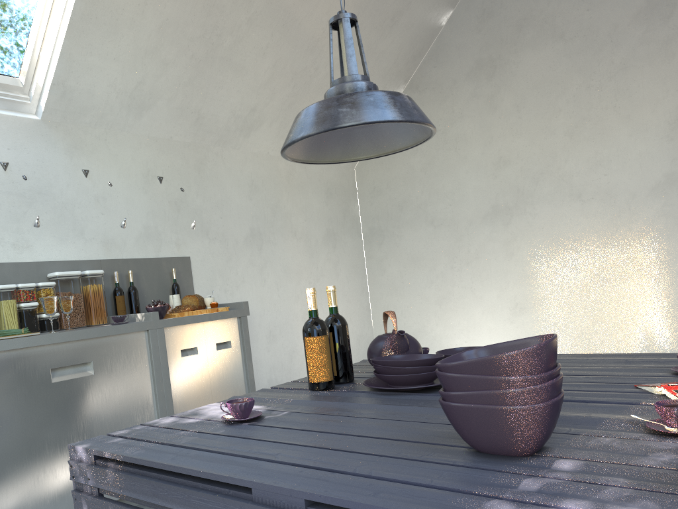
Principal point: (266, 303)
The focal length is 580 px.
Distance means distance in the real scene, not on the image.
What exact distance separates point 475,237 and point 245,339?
263 cm

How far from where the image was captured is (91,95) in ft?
12.1

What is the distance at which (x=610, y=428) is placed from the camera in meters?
1.18

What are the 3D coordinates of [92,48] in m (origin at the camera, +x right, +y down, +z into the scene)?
(-1.04, -1.53, 3.48)

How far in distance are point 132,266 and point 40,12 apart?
1599mm

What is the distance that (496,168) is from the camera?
202 inches

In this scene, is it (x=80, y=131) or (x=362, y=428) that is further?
(x=80, y=131)

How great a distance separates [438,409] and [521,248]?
161 inches

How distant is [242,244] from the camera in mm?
4819

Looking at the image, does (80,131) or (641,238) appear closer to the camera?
(80,131)

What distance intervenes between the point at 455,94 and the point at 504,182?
953 mm

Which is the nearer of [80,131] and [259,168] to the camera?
[80,131]

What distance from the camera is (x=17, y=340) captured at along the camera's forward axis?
9.25ft

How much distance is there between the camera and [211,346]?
12.4 ft

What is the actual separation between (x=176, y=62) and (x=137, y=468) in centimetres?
326

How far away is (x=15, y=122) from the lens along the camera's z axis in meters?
3.48

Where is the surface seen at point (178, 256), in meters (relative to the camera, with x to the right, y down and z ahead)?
(-0.66, -0.36, 4.31)

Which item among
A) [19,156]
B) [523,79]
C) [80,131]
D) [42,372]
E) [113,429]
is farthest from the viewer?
[523,79]

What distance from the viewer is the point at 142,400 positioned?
11.0 feet

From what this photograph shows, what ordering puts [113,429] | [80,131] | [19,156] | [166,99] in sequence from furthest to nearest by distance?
[166,99], [80,131], [19,156], [113,429]

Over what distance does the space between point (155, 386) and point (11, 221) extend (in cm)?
128

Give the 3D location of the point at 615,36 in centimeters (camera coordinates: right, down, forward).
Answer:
(270, -205, 445)

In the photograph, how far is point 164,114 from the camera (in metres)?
4.15
